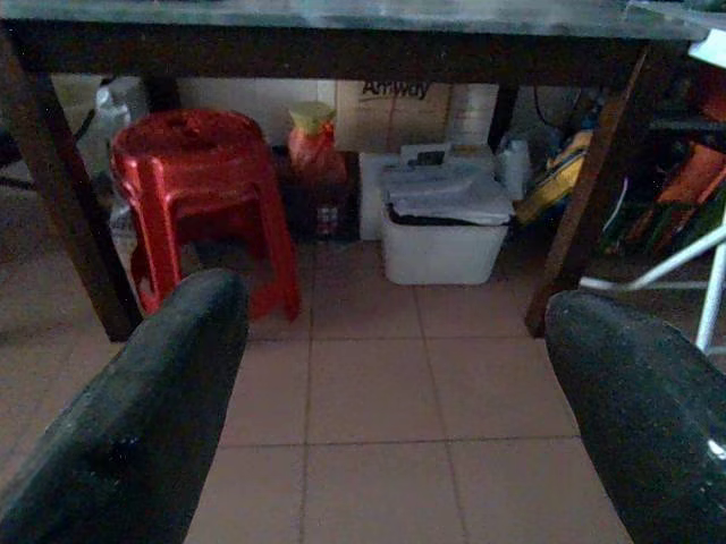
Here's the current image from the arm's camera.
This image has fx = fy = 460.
Input: what's the gap in depth from the spot at column 418, row 500 to the spot at column 673, row 215
(Unit: inches) Just the number.
Output: 16.7
Input: distance from camera to the spot at column 344, row 185? (Unit: inches) Just the number.
Output: 52.0
Input: Of the spot at column 111, row 337 and the spot at column 652, row 445, is the latter farther from the camera? Answer yes or no.
Output: No
Input: If I'm looking through this camera, how far away is the spot at column 142, row 136? (Unit: inches) Just the number.
Output: 34.6
Input: what depth is the cardboard box at column 390, row 115 at
(Unit: inches) Just the number.
Output: 46.8
